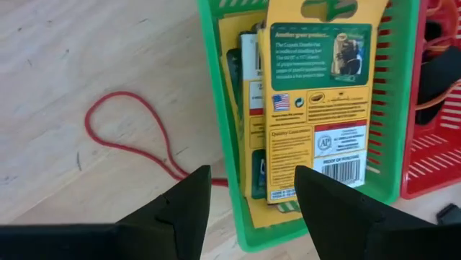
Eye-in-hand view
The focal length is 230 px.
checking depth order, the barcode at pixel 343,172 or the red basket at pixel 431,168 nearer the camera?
the barcode

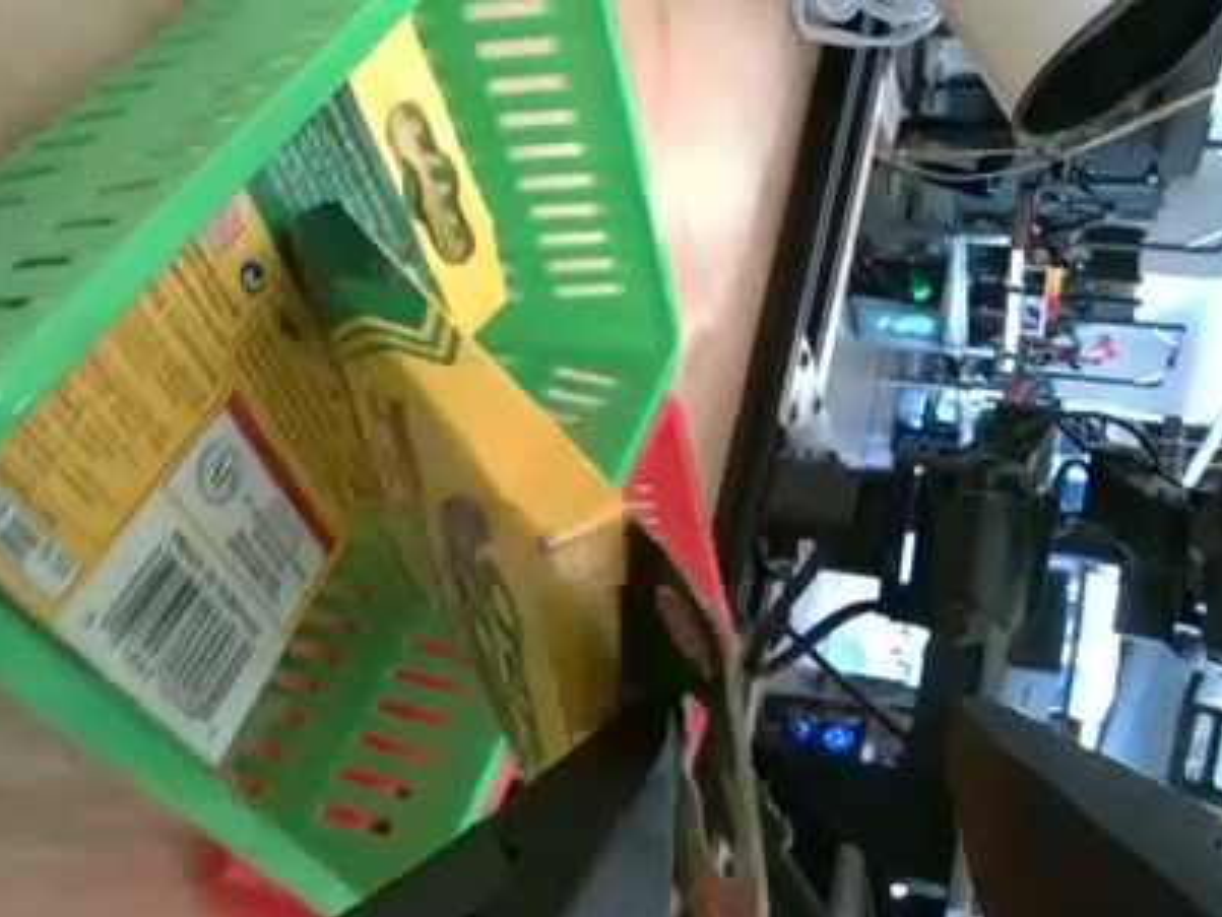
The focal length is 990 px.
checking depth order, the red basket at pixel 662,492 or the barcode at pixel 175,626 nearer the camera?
the barcode

